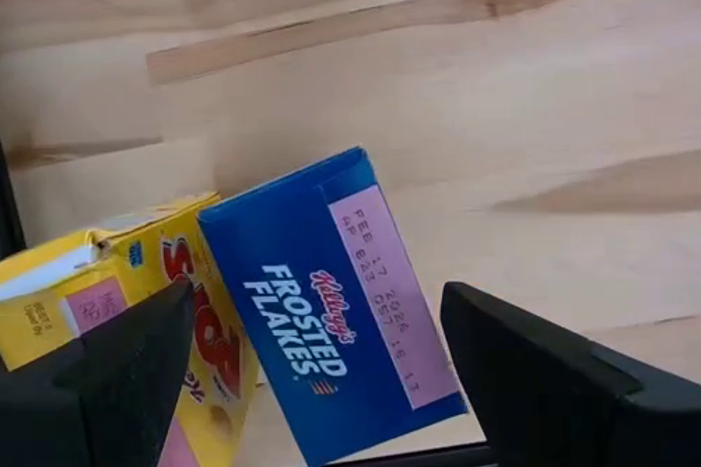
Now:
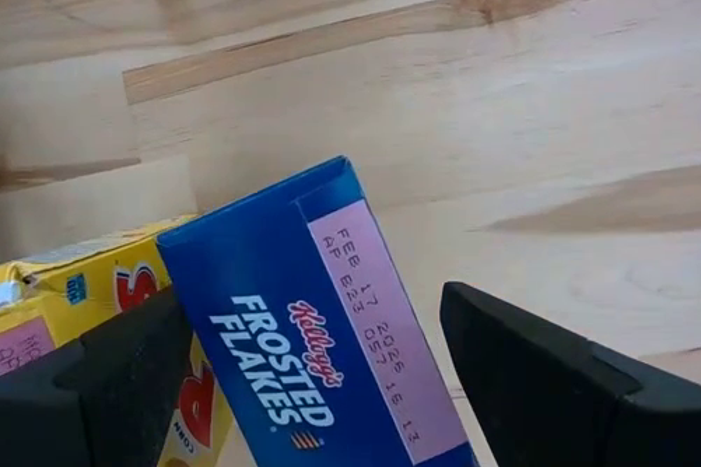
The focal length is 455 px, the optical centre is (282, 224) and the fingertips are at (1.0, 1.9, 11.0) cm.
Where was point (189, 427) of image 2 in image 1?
[224, 380]
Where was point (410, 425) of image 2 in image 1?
[412, 377]
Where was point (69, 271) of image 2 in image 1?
[131, 238]
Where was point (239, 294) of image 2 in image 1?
[269, 263]
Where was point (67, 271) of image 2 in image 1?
[130, 238]
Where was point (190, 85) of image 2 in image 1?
[213, 68]
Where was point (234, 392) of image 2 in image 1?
[263, 346]
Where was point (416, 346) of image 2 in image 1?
[418, 309]
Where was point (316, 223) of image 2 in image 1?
[336, 204]
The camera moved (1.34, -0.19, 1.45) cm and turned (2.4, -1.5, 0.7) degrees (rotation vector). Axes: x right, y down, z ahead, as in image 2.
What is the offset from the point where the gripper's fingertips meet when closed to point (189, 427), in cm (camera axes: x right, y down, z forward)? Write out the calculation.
In image 1: (224, 380)
Lens distortion: small
With the camera's turn undone = (224, 380) rotated by (-2.4, 1.5, -0.7) degrees = (237, 402)
Parallax in x = 237 − 189 = 48 px
Pixels from centre = 237 − 282 = -45 px
Depth = (focal length × move right − pixels from centre × move ahead) / parallax = (455 × 1.34 − (-45) × 1.45) / 48 = (609.7 − (-65.25)) / 48 = 674.95 / 48 = 14.1 cm
Right of the camera = (x − centre x) × depth / focal length = (189 − 282) × 14.1 / 455 = -2.9 cm
Down from the camera = (y − centre y) × depth / focal length = (427 − 224) × 14.1 / 455 = 6.3 cm
From the fingertips = (right, down, depth) − fingertips = (-2.9, 6.3, 14.1) − (1.0, 1.9, 11.0) = (-3.9, 4.4, 3.1) cm
If I closed now, would that point be between the fingertips? no
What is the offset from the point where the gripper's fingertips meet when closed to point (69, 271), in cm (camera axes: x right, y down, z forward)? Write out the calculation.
In image 1: (131, 238)
Lens distortion: small
With the camera's turn undone = (131, 238) rotated by (-2.4, 1.5, -0.7) degrees = (144, 259)
Parallax in x = 144 − 69 = 75 px
Pixels from centre = 144 − 282 = -138 px
Depth = (focal length × move right − pixels from centre × move ahead) / parallax = (455 × 1.34 − (-138) × 1.45) / 75 = (609.7 − (-200.1)) / 75 = 809.8 / 75 = 10.8 cm
Right of the camera = (x − centre x) × depth / focal length = (69 − 282) × 10.8 / 455 = -5.1 cm
Down from the camera = (y − centre y) × depth / focal length = (271 − 224) × 10.8 / 455 = 1.1 cm
From the fingertips = (right, down, depth) − fingertips = (-5.1, 1.1, 10.8) − (1.0, 1.9, 11.0) = (-6.1, -0.8, -0.2) cm
If I closed now, would that point be between the fingertips? no
